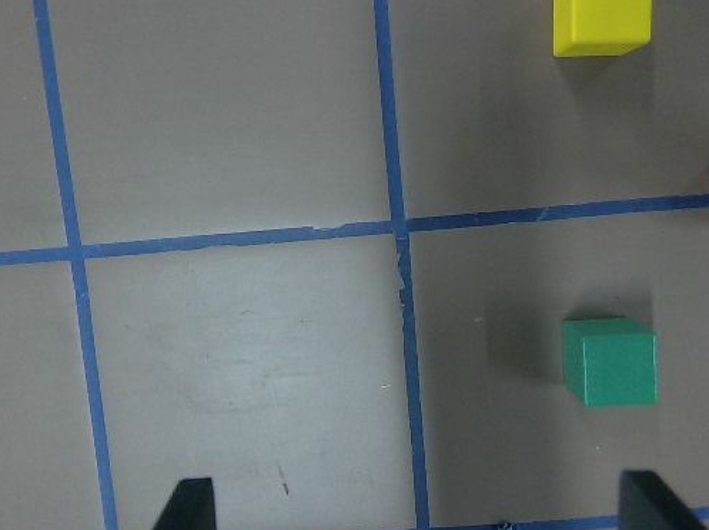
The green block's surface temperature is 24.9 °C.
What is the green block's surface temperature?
24.9 °C
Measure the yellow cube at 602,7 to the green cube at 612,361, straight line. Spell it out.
Nine inches.
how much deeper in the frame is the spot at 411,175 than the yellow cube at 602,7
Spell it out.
Three inches.
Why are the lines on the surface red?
The lines on the surface are blue, not red.
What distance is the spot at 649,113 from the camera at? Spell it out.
Eighteen inches.
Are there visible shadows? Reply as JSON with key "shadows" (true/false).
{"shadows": true}
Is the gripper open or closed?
The gripper is open, with its two fingers wide apart.
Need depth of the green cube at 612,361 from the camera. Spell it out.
Seventeen inches.
